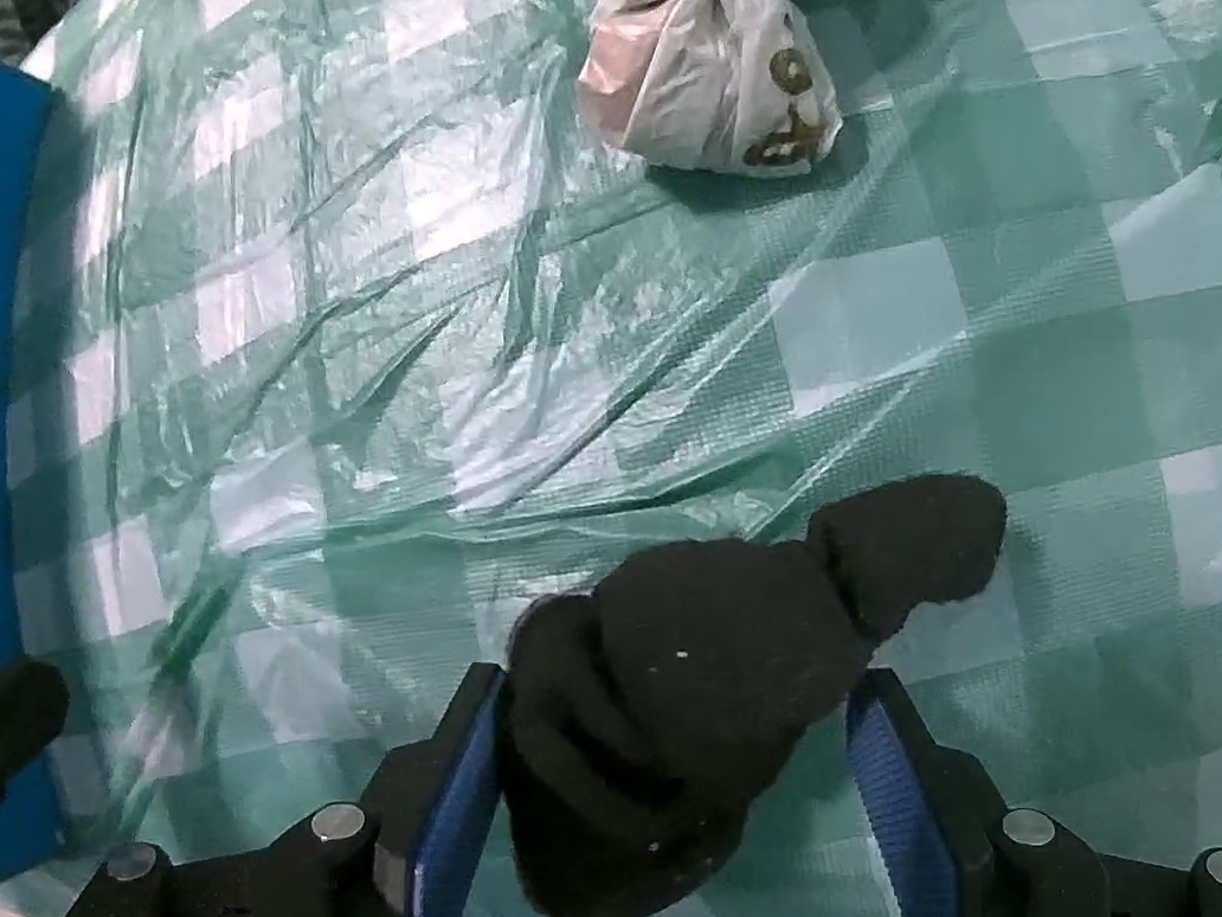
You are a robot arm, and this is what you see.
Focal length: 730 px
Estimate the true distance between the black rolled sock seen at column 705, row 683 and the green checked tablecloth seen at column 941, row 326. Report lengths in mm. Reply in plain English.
The estimated distance from the green checked tablecloth to the black rolled sock is 77 millimetres.
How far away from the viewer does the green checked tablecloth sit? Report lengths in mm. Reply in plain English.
Along the camera's viewing axis, the green checked tablecloth is 125 millimetres out.
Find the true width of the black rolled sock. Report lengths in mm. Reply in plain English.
The black rolled sock is approximately 36 millimetres in width.
